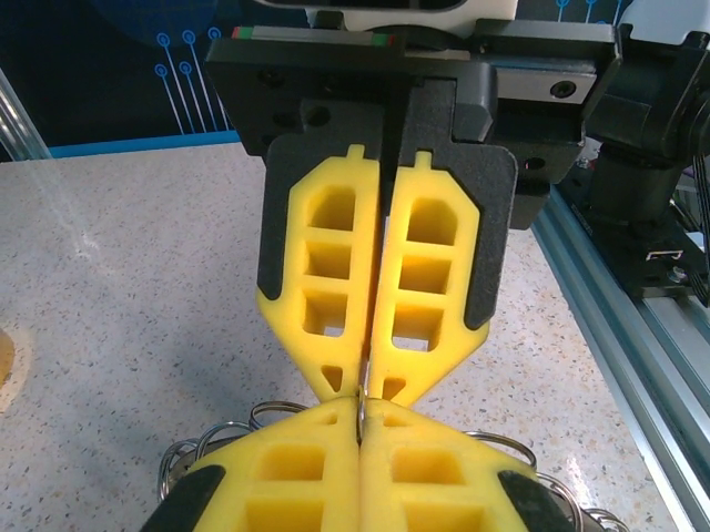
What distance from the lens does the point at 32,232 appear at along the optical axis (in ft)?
1.567

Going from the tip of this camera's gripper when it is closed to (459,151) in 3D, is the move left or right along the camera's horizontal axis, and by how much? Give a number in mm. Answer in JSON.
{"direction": "right", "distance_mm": 22}

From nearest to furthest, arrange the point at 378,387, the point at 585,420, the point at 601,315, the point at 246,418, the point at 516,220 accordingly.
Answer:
the point at 378,387 → the point at 516,220 → the point at 585,420 → the point at 246,418 → the point at 601,315

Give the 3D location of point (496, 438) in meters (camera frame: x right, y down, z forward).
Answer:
(0.081, 0.099, 0.245)

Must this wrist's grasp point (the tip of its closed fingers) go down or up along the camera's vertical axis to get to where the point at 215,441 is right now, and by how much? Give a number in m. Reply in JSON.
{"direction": "down", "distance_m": 0.071}

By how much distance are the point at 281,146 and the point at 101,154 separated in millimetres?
651

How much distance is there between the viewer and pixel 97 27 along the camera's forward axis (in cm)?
58.5

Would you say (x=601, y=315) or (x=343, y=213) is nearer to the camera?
(x=343, y=213)

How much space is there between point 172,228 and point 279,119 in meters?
0.376

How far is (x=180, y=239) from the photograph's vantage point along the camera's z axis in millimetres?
436

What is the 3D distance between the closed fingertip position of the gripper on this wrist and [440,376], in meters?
0.020

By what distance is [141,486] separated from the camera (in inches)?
9.66

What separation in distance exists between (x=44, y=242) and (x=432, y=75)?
0.503 metres

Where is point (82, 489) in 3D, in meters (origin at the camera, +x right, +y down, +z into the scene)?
(-0.158, 0.130, 0.248)

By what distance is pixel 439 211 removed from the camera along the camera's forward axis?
0.098 meters

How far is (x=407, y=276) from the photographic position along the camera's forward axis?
0.102 m

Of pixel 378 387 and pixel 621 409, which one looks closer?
pixel 378 387

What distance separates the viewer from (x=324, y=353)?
9.8 cm

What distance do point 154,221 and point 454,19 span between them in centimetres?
43.6

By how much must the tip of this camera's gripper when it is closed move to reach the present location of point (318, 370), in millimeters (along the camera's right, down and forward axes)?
(-9, -10, 5)

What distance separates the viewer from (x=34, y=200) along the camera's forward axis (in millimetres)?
537

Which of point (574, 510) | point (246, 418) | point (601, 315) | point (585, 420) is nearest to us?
point (574, 510)

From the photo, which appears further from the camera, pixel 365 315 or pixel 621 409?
pixel 621 409

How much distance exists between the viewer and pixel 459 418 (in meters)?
0.259

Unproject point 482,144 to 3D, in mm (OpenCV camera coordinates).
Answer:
(28, -27, 96)

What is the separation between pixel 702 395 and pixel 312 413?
0.925 ft

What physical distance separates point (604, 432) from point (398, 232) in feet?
0.729
